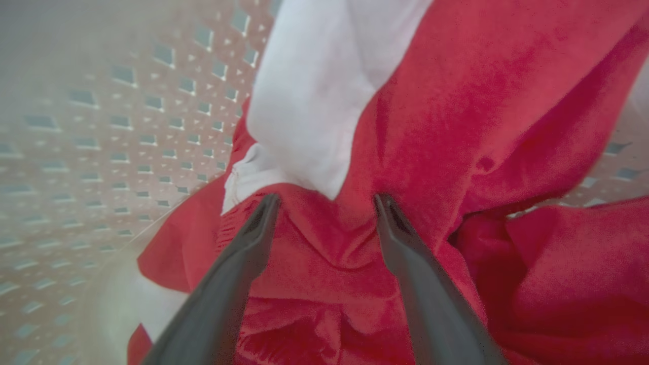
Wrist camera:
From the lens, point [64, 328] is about 0.123 m away.
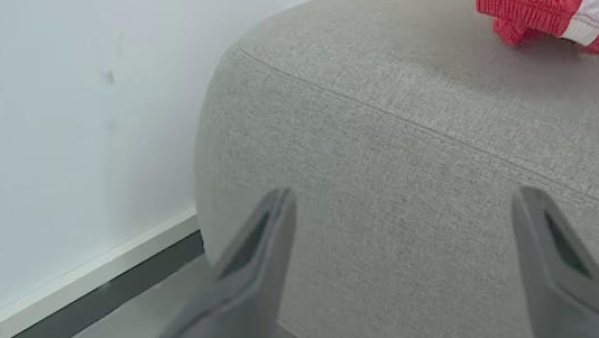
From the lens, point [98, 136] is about 0.533 m away.
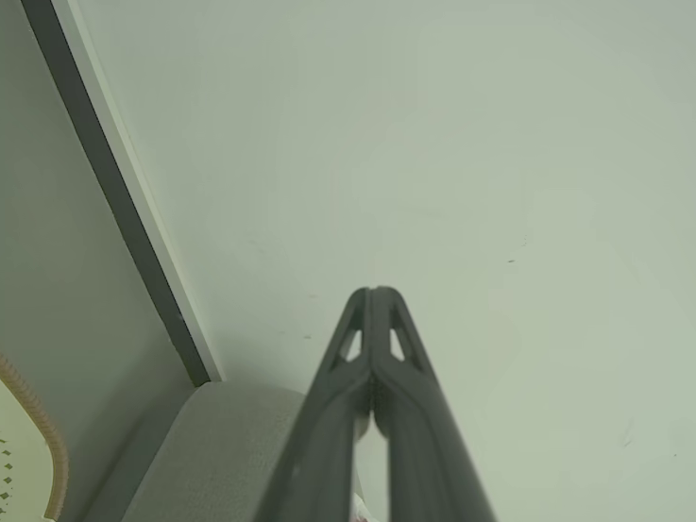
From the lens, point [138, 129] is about 0.601 m away.
